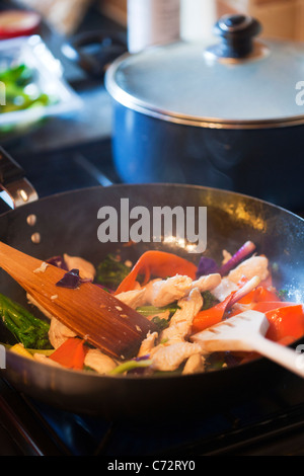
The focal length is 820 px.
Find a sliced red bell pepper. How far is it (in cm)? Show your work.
Position in the image: (157, 268)
Edges: (117, 289), (192, 262)
Size in pixels = √((192 − 117)² + (289 − 262)²) = 80 px
True size ≈ 7.9 cm
Depth = focal length × true size / size in pixels = 820 × 7.9 / 80 = 81.0 cm
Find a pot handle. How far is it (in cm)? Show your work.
Position in the image: (235, 36)
Edges: (216, 56), (252, 18)
Size in pixels = √((252 − 216)² + (56 − 18)²) = 52 px
True size ≈ 5.4 cm
Depth = focal length × true size / size in pixels = 820 × 5.4 / 52 = 85.2 cm
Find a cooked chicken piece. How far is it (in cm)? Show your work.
Position in the image: (183, 317)
Edges: (169, 341), (199, 291)
Size in pixels = √((199 − 169)² + (341 − 291)²) = 58 px
True size ≈ 5.2 cm
Depth = focal length × true size / size in pixels = 820 × 5.2 / 58 = 73.5 cm
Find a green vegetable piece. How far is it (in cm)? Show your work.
Position in the image: (157, 310)
Edges: (137, 311), (178, 307)
Size in pixels = √((178 − 137)² + (311 − 307)²) = 41 px
True size ≈ 3.9 cm
Depth = focal length × true size / size in pixels = 820 × 3.9 / 41 = 78.0 cm
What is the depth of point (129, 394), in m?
0.60
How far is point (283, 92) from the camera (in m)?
0.83
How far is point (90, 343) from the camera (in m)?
0.72
